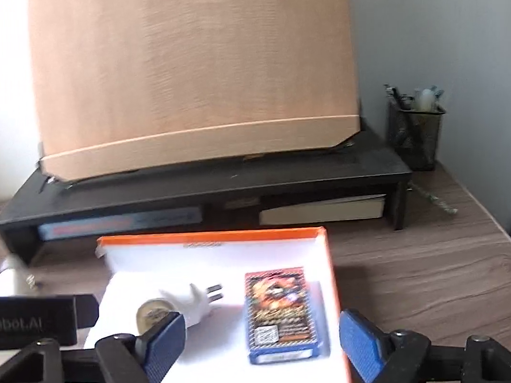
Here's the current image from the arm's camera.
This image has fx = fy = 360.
Please check if the red card box seen at (281, 315)'s width goes beyond 81 mm. Write 1 for yes and 0 for no. 0
What's the distance between the red card box seen at (281, 315) and the black monitor riser seen at (212, 189)? Roughly is fine. Tell me briefly. About 146 mm.
Which one's nearer, the orange-rimmed white box seen at (324, 260) or the black monitor riser seen at (212, 189)? Answer in a sentence. The orange-rimmed white box sits closer.
how far away is the red card box seen at (281, 315) from the camera in this shot
Roughly is fine. Tell me briefly. Approximately 286 mm.
